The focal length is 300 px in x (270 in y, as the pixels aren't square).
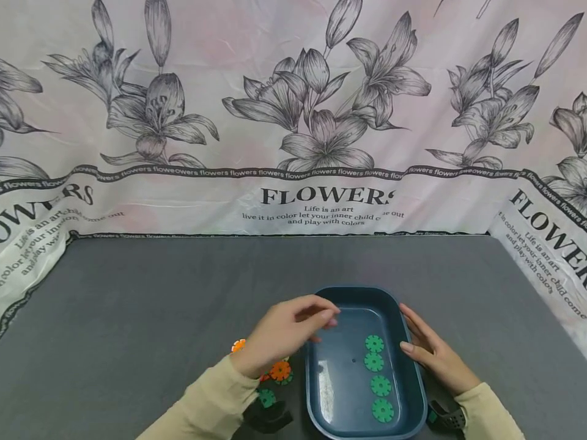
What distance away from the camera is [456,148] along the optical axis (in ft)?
1.838

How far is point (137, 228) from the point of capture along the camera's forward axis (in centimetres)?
67.2

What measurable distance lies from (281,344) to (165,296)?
330 millimetres

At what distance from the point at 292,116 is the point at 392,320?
1.461 feet

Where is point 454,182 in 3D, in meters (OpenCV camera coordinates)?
(0.355, -0.090, 0.626)

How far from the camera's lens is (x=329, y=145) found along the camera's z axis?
1.805ft

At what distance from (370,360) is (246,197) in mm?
412

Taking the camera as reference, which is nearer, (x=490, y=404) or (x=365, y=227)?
(x=490, y=404)

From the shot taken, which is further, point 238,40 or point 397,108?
point 397,108

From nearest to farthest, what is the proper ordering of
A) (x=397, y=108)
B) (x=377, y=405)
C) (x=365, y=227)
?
1. (x=377, y=405)
2. (x=397, y=108)
3. (x=365, y=227)

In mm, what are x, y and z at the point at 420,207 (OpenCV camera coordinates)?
(292, -31, 663)

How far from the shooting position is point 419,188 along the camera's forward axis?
62.7cm

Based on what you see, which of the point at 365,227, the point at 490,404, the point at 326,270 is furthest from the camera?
the point at 365,227

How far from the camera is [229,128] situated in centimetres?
51.8

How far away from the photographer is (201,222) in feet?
2.188

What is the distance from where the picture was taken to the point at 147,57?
1.375 ft

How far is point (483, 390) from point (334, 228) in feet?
1.397

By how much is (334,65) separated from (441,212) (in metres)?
0.438

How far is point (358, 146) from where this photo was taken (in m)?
0.564

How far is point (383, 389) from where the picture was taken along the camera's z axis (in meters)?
0.457

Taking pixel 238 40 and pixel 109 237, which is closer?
pixel 238 40

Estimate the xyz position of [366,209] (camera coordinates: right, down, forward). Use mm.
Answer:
(165, -25, 663)

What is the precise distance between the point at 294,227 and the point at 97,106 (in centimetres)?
42.9
